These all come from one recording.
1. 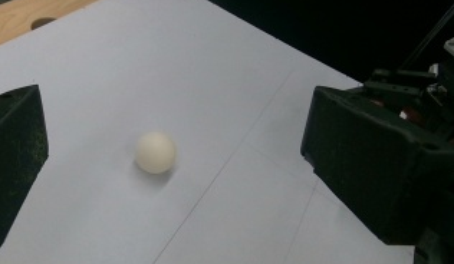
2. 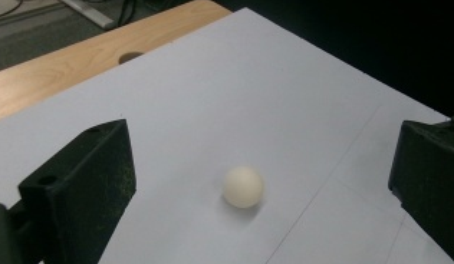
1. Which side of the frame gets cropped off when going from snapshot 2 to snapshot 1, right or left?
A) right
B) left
B)
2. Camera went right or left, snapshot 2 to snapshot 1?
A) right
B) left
A)
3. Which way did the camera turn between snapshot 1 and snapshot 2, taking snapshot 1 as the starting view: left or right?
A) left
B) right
A)
